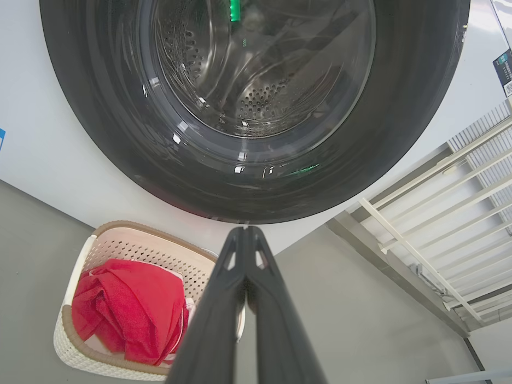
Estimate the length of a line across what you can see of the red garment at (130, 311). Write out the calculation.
Real size ≈ 15.5 cm
Opposite edges: (121, 352), (141, 262)
Size in the image = √((141 − 121)² + (352 − 262)²) = 92 px
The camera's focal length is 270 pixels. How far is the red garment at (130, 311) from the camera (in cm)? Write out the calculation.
Distance from the camera = focal length × real size / size in the image = 270 × 15.5 / 92 = 45.5 cm
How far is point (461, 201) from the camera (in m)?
1.408
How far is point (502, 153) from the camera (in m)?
1.190
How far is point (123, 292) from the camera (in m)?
0.441
